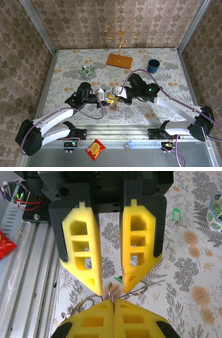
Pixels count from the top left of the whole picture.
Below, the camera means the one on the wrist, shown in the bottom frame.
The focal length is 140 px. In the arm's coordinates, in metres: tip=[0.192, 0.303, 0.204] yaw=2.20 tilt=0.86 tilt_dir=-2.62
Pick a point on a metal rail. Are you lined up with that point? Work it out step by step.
Metal rail: pixel (34, 261)
Where the gripper would land if lowered straight down: (101, 311)
Offset right in the image ≈ -0.148 m
Offset up in the image ≈ 0.103 m
Image right, in the arm's axes = (cos(yaw), sin(yaw)) = (cos(2.20), sin(2.20)) = (-0.589, 0.808)
Image up, in the arm's axes = (-sin(yaw), cos(yaw)) = (-0.808, -0.589)
Move = offset right · image right + offset up · image up = -0.148 · (-0.589, 0.808) + 0.103 · (-0.808, -0.589) = (0.004, -0.180) m
Target = tip + move = (0.192, 0.303) + (0.004, -0.180) = (0.196, 0.123) m
Distance to move = √(0.004² + (-0.180)²) = 0.180 m
Lined up (within 0.02 m)? 0.180 ≥ 0.02, so no
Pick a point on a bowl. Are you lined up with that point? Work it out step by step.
Bowl: pixel (215, 207)
Where the gripper would land if lowered straight down: (101, 311)
Offset right in the image ≈ 0.314 m
Offset up in the image ≈ 0.261 m
Image right, in the arm's axes = (cos(yaw), sin(yaw)) = (cos(2.20), sin(2.20)) = (-0.589, 0.808)
Image up, in the arm's axes = (-sin(yaw), cos(yaw)) = (-0.808, -0.589)
Move = offset right · image right + offset up · image up = 0.314 · (-0.589, 0.808) + 0.261 · (-0.808, -0.589) = (-0.396, 0.100) m
Target = tip + move = (0.192, 0.303) + (-0.396, 0.100) = (-0.204, 0.403) m
Distance to move = √((-0.396)² + 0.100²) = 0.408 m
Lined up (within 0.02 m)? 0.408 ≥ 0.02, so no
